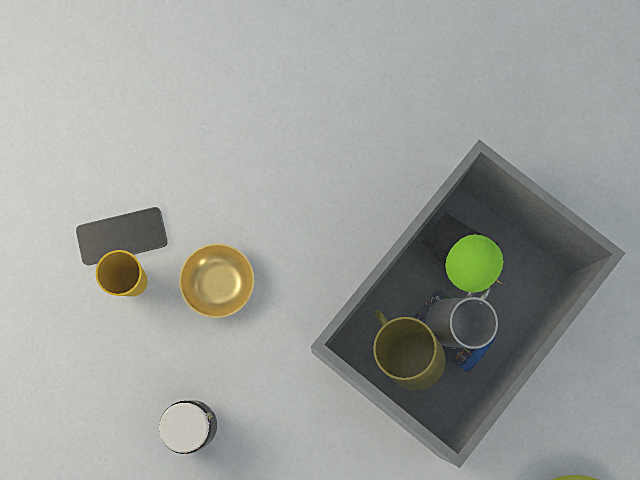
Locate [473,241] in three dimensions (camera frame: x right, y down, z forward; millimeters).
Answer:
(216, 2, 1323)

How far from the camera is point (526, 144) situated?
5.155ft

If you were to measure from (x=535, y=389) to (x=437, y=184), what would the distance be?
36.8 centimetres

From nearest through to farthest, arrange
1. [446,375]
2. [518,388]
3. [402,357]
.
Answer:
1. [518,388]
2. [402,357]
3. [446,375]

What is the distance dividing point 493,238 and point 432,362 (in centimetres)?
32.9

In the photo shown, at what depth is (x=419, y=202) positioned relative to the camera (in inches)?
61.20

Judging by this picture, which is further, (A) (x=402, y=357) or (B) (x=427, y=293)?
(B) (x=427, y=293)

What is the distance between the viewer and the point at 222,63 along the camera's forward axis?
1.592m

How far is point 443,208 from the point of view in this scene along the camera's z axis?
155.0 cm

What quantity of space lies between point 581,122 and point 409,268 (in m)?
0.383

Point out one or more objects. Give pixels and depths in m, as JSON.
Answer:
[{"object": "phone", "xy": [122, 234], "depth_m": 1.536}, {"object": "bowl", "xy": [216, 280], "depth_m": 1.528}]

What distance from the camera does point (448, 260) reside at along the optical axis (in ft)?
4.384

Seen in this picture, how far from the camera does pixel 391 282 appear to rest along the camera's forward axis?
1.530 m

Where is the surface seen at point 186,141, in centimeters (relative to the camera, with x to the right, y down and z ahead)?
(-22.3, -16.4, 157.0)

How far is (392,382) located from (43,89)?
2.490 ft

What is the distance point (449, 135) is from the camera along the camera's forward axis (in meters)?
1.573

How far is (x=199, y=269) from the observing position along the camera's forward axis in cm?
152.7

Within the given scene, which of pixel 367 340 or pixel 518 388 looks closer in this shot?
pixel 518 388
